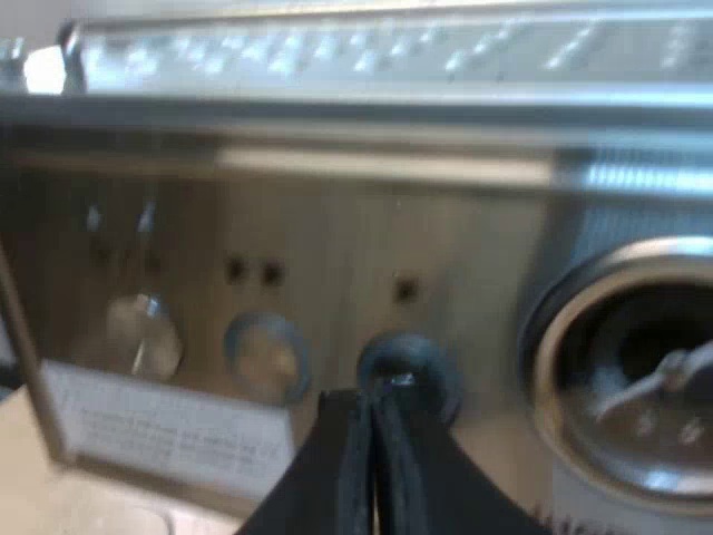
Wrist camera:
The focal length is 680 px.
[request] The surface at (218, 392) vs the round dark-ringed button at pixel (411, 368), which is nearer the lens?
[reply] Closer: the round dark-ringed button at pixel (411, 368)
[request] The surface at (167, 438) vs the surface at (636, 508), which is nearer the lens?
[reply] Closer: the surface at (636, 508)
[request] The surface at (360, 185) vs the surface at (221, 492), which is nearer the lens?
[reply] Closer: the surface at (360, 185)
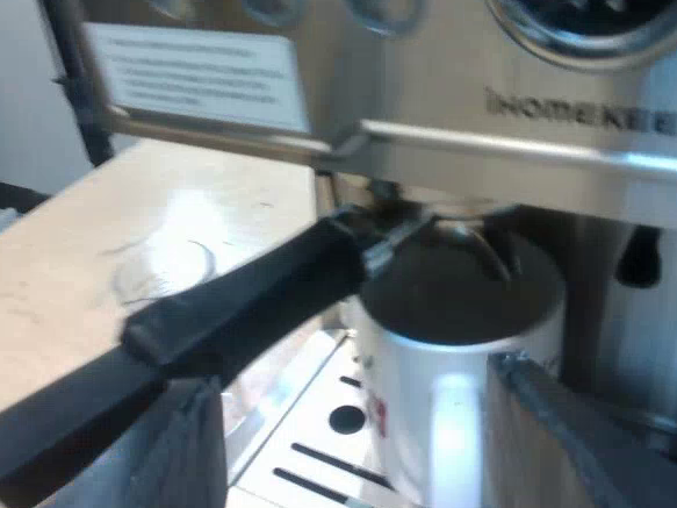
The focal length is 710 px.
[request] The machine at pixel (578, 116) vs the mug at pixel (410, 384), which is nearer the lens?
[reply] Closer: the machine
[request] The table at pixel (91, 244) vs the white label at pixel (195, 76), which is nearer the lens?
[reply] Closer: the white label
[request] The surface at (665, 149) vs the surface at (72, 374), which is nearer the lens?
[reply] Closer: the surface at (665, 149)
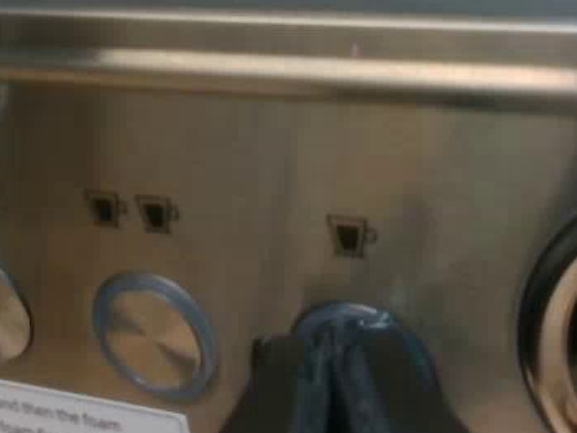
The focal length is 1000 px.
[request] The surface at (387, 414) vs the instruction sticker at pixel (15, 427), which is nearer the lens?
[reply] Closer: the surface at (387, 414)
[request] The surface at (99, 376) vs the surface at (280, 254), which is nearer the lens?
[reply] Closer: the surface at (280, 254)
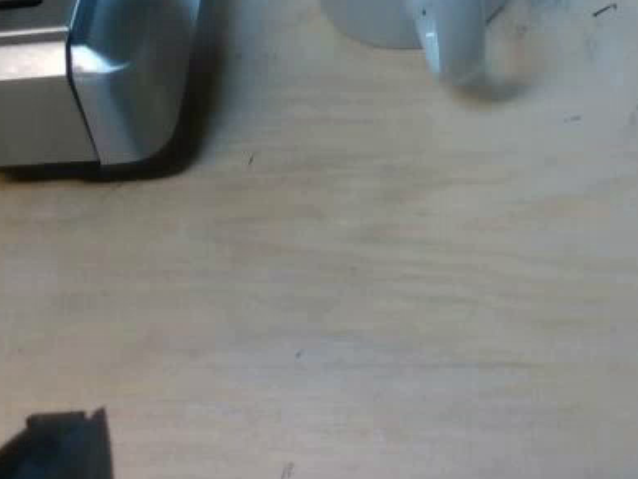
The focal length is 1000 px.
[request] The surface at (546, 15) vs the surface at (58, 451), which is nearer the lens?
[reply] Closer: the surface at (58, 451)
